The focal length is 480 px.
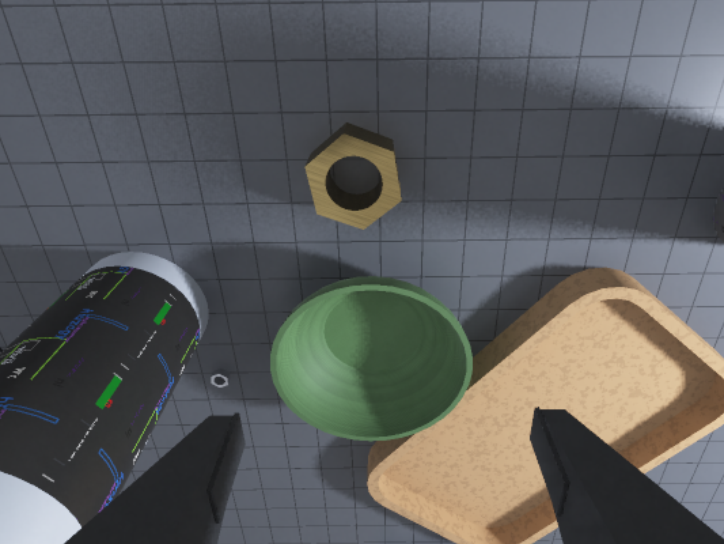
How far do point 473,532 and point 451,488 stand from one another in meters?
0.043

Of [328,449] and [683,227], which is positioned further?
[328,449]

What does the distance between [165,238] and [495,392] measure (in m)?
0.206

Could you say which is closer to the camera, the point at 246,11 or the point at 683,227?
the point at 246,11

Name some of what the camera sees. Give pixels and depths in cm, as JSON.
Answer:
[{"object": "bowl", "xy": [371, 359], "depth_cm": 28.1}, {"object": "bottle", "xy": [65, 415], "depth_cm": 16.9}, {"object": "tray", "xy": [571, 370], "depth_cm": 28.1}, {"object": "nut", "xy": [347, 201], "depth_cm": 22.4}]

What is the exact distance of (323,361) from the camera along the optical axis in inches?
10.93

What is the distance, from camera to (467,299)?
0.862 ft

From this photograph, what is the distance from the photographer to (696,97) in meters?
0.205

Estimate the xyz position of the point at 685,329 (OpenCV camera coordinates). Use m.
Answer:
(0.168, 0.030, 0.244)

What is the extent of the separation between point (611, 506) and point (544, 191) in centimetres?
17.5

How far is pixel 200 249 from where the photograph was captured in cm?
25.3

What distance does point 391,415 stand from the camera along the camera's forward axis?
0.906 ft

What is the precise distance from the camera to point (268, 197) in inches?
9.33

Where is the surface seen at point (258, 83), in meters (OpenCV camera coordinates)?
(-0.045, -0.081, 0.210)

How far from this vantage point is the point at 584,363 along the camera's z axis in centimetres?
27.9

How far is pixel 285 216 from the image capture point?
242mm

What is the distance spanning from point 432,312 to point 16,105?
21.3 centimetres
